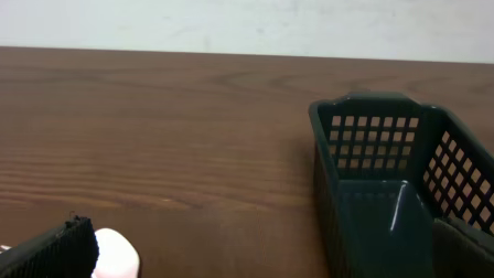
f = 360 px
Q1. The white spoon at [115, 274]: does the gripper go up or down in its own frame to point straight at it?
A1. Down.

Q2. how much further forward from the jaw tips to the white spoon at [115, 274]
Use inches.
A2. 4.2 in.

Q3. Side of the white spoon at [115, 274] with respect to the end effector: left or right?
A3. Left.

